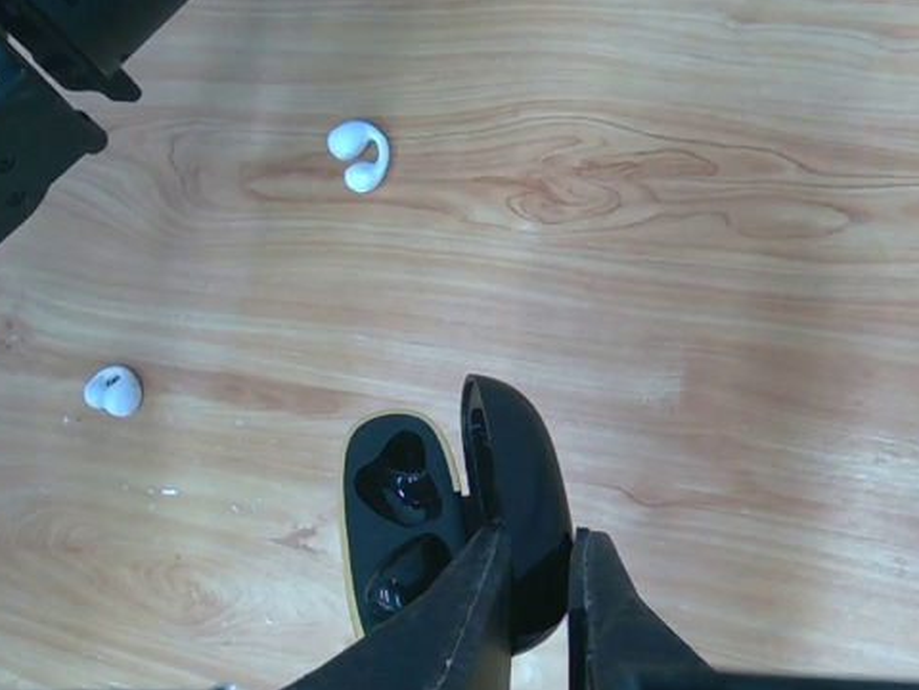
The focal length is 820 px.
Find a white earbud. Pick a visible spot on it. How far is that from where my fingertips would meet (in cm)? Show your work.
Where the fingertips would meet: at (531, 547), depth: about 14.9 cm
White earbud: at (355, 135), depth: about 33.5 cm
Forward = object depth - fingertip depth = 33.5 - 14.9 = 18.6 cm
Right of the fingertips: about -7.9 cm
Down from the fingertips: about -14.5 cm
Total distance = sqrt(forward^2 + right^2 + down^2) = sqrt(18.6^2 + (-7.9)^2 + (-14.5)^2) = 24.9 cm
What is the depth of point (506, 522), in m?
0.138
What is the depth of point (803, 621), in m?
0.311
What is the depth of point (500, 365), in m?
0.337
